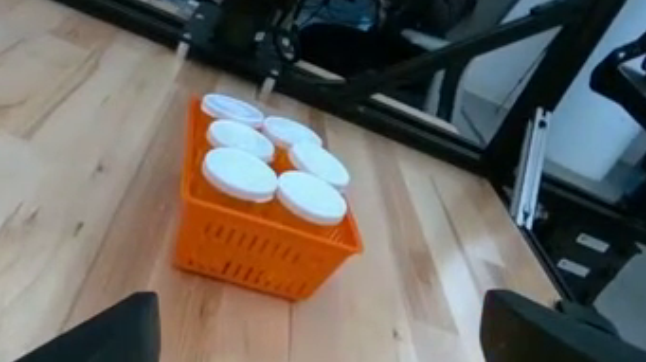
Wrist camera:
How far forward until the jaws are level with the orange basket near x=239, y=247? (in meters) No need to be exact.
0.23 m
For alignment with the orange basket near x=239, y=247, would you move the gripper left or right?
left
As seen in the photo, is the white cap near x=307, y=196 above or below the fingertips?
above
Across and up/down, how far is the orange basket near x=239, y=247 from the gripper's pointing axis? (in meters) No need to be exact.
0.03 m left, then 0.09 m down
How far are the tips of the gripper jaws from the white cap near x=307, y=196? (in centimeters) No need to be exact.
26 cm
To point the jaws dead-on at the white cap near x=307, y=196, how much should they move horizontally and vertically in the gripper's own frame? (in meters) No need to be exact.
0.01 m right, then 0.06 m down
